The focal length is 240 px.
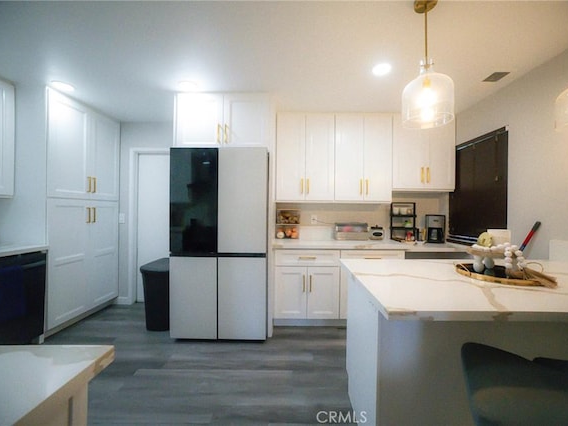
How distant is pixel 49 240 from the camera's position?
2.42m

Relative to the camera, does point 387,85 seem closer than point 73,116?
Yes

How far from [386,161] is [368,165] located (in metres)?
0.22

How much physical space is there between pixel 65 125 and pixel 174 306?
7.11 ft

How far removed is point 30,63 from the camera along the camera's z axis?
207cm

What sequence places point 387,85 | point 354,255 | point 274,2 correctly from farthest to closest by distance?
point 354,255 > point 387,85 > point 274,2

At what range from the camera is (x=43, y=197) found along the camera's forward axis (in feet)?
7.90

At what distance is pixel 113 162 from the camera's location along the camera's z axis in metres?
3.21

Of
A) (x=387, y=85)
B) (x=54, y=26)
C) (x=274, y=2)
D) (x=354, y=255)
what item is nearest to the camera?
(x=274, y=2)

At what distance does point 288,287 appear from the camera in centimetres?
263

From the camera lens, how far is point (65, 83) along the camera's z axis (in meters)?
2.37

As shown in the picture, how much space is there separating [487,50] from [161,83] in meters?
2.66

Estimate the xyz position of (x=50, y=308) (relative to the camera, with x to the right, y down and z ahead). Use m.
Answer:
(-2.21, 0.91, 2.41)

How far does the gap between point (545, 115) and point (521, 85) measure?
0.39 m

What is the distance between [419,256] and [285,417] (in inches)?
85.6

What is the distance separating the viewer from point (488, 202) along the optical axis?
94.9 inches

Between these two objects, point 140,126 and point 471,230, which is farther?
point 140,126

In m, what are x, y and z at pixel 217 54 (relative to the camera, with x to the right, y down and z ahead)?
(-0.50, -1.20, 1.86)

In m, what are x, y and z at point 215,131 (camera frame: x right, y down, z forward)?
(-0.68, -0.82, 2.49)

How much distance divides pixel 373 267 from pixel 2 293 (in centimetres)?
276

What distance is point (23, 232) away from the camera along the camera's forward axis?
2407 mm

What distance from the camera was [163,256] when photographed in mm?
3388

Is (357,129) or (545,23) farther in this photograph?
(357,129)
